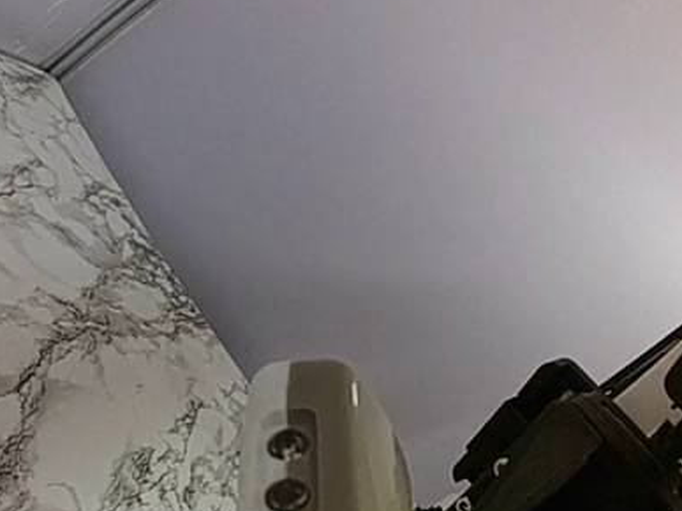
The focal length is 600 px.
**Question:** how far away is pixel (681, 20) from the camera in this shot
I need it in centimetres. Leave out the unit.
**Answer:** 72.9

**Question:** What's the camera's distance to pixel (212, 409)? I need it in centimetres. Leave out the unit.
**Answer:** 61.4

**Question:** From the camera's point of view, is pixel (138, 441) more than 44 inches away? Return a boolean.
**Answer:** False

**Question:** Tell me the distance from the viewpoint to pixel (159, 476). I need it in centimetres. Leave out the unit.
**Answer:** 44.9

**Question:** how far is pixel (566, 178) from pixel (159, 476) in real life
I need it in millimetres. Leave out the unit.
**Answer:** 616

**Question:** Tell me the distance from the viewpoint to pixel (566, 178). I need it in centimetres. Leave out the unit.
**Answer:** 75.6

